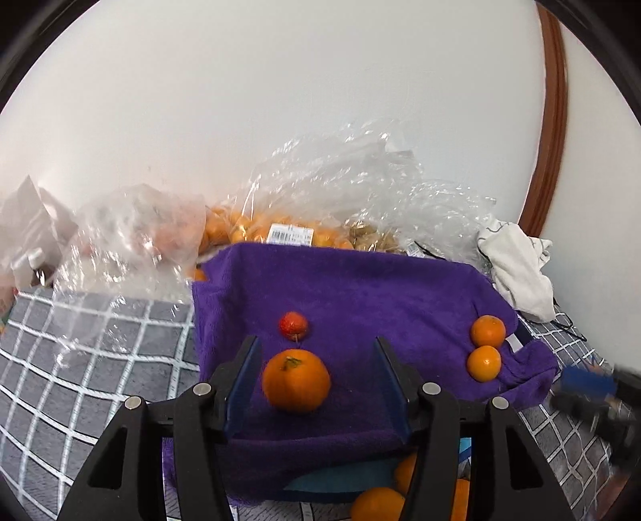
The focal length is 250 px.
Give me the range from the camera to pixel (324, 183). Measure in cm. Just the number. 34.3
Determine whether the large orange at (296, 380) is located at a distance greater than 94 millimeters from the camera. Yes.
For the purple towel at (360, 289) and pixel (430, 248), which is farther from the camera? pixel (430, 248)
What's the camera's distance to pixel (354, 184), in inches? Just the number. 14.0
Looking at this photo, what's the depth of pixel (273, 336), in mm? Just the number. 196
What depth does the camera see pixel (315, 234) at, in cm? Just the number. 31.3
